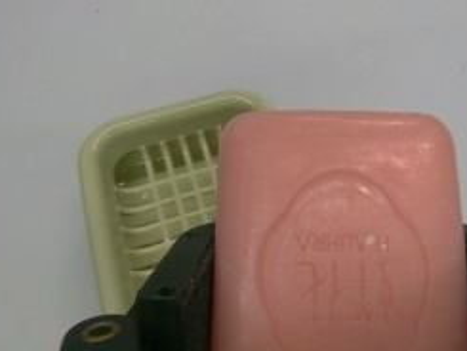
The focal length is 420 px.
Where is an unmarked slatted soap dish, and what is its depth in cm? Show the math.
Pixel: (147, 155)
Edge pixels: (90, 240), (235, 92)
Size in the image = √((235 - 90)² + (240 - 92)²) = 207 px
True size ≈ 8.6 cm
Distance = focal length · true size / size in the image = 420 · 8.6 / 207 = 17.4 cm
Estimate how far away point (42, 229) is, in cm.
18.9
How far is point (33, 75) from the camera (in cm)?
22.1
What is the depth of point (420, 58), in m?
0.23
